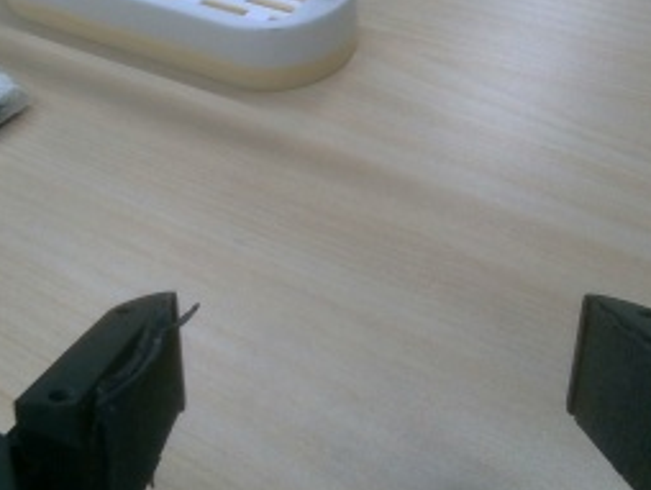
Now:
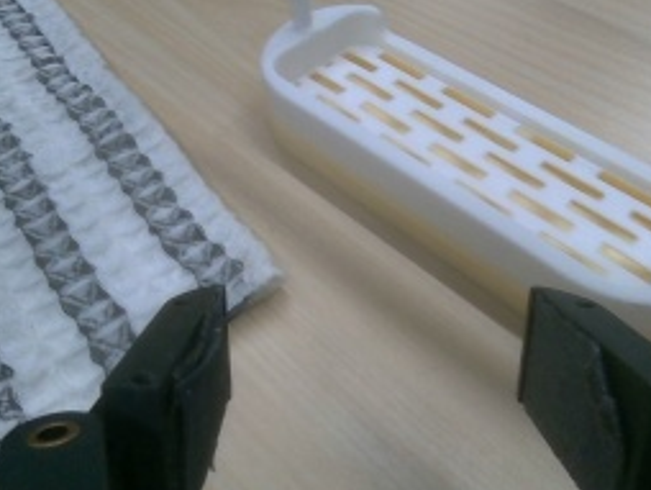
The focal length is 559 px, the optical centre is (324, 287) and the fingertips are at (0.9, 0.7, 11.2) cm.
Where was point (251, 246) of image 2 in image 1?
out of view
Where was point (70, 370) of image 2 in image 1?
out of view
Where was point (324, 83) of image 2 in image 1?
out of view
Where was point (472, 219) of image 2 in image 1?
[148, 5]
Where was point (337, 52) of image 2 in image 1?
out of view
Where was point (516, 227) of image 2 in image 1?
[182, 2]
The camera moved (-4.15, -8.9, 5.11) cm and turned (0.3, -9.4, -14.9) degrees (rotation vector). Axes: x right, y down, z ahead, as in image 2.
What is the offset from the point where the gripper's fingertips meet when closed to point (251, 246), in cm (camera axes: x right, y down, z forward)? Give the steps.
Same point in image 1: out of view, so can't triangulate
Depth by eye ≈ 17.1 cm
Right of the camera = (x - centre x) * depth / focal length = (251 - 324) * 17.1 / 559 = -2.2 cm
Down from the camera = (y - centre y) * depth / focal length = (246 - 287) * 17.1 / 559 = -1.3 cm
From the fingertips = (right, down, depth) - fingertips = (-2.2, -1.3, 17.1) - (0.9, 0.7, 11.2) = (-3.1, -2.0, 5.9) cm
Between the fingers? no
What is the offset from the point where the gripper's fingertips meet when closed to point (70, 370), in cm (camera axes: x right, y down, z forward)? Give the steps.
Same point in image 1: out of view, so can't triangulate
Depth by eye ≈ 15.1 cm
Right of the camera = (x - centre x) * depth / focal length = (70 - 324) * 15.1 / 559 = -6.9 cm
Down from the camera = (y - centre y) * depth / focal length = (370 - 287) * 15.1 / 559 = 2.2 cm
From the fingertips = (right, down, depth) - fingertips = (-6.9, 2.2, 15.1) - (0.9, 0.7, 11.2) = (-7.8, 1.5, 3.9) cm
Between the fingers? no
